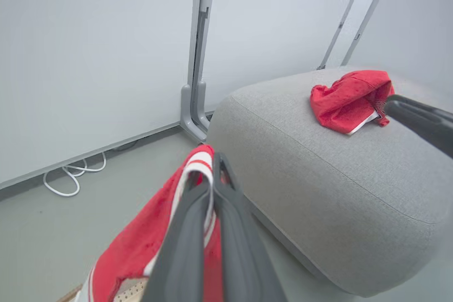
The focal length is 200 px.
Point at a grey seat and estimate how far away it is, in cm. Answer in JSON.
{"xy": [350, 195], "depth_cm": 36.2}
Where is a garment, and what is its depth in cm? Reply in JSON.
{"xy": [348, 104], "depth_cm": 44.1}
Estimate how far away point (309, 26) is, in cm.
106.8
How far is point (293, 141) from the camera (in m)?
0.44
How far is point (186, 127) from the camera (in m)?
0.88
